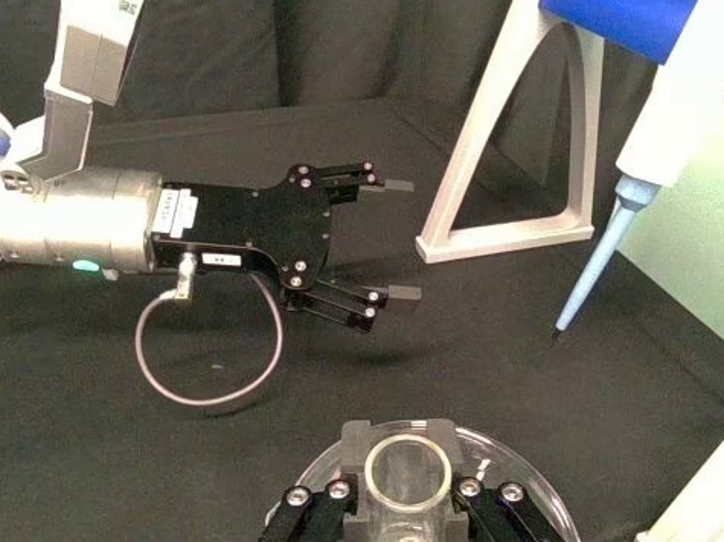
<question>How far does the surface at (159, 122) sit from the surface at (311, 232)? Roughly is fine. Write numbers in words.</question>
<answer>Four hundred fifty-one millimetres</answer>
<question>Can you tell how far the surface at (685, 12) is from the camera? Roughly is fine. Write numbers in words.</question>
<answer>Two hundred ninety-eight millimetres</answer>
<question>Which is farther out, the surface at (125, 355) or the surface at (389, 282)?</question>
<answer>The surface at (389, 282)</answer>
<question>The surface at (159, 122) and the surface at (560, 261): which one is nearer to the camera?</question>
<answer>The surface at (560, 261)</answer>
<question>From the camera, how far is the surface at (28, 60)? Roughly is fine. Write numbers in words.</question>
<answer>Six hundred thirty-nine millimetres</answer>
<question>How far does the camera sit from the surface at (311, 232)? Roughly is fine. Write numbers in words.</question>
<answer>Three hundred thirty-seven millimetres</answer>
